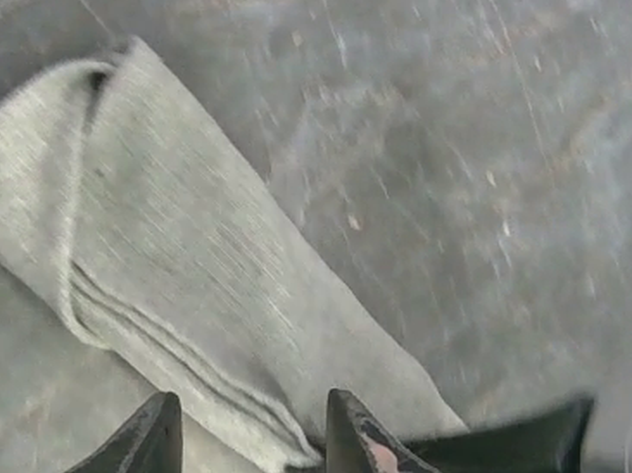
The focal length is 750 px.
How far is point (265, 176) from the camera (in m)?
0.286
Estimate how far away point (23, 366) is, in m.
0.257
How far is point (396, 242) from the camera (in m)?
0.314
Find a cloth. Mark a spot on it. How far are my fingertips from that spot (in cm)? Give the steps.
Where the fingertips would meet: at (251, 406), depth ≈ 14.9 cm
Cloth: at (99, 185), depth ≈ 23.6 cm
Ahead = object depth - fingertip depth = 23.6 - 14.9 = 8.7 cm
Right of the fingertips ≈ -4.9 cm
Down from the fingertips ≈ -5.9 cm
Straight-line distance = sqrt(ahead^2 + right^2 + down^2) = sqrt(8.7^2 + (-4.9)^2 + (-5.9)^2) = 11.6 cm
